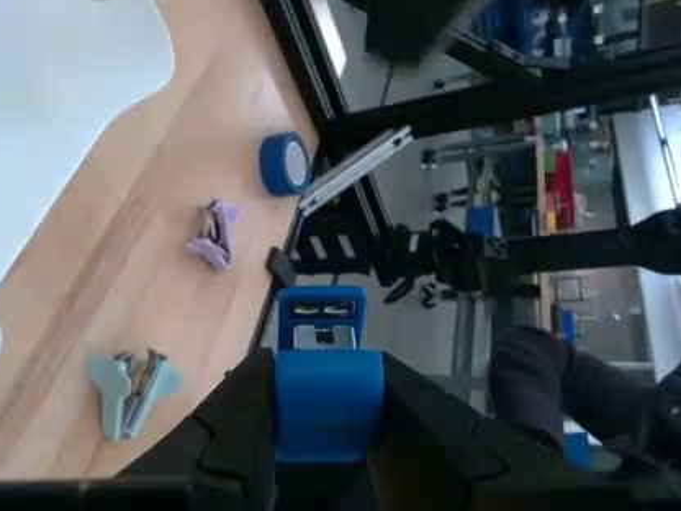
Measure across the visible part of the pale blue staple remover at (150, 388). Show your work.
Real size ≈ 4.9 cm
Edges: (102, 399), (181, 382)
Size in pixels = √((181 − 102)² + (399 − 382)²) = 81 px
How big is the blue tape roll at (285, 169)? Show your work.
Real size ≈ 5.9 cm
Edges: (284, 133), (284, 195)
Size in pixels = 195 − 133 = 62 px
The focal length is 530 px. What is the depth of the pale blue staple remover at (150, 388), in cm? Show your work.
Distance = focal length × real size ÷ size in pixels = 530 × 4.9 ÷ 81 = 32.1 cm
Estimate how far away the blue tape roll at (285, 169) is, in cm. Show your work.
Distance = focal length × real size ÷ size in pixels = 530 × 5.9 ÷ 62 = 50.4 cm
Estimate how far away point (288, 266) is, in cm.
52.9
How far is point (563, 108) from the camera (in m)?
0.519
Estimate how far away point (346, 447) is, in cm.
9.2
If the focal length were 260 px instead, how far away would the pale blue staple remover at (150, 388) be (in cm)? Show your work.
Distance = focal length × real size ÷ size in pixels = 260 × 4.9 ÷ 81 = 15.7 cm
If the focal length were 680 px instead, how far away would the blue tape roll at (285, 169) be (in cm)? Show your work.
Distance = focal length × real size ÷ size in pixels = 680 × 5.9 ÷ 62 = 64.7 cm
